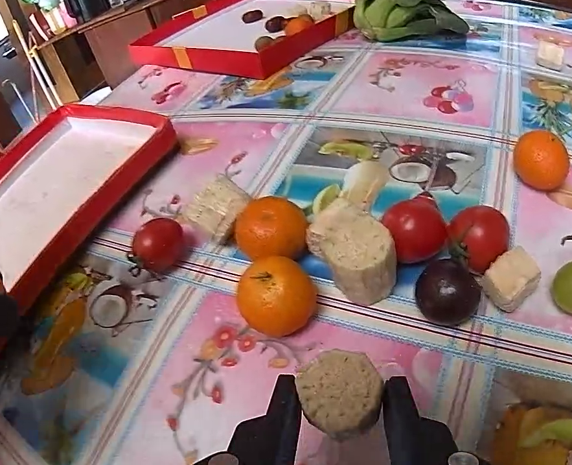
From the camera's point of view, how much farther is the spot at (22, 334) than the spot at (542, 295)? Roughly is fine. -> 7 cm
The spot at (85, 68) is how far from the camera? Roughly is fine. -> 189 cm
Camera distance of the spot at (359, 202)? Roughly is fine. -> 23 cm
Tell me how far it is between the spot at (565, 369) and the spot at (85, 68). Roughly is fine. -> 237 cm
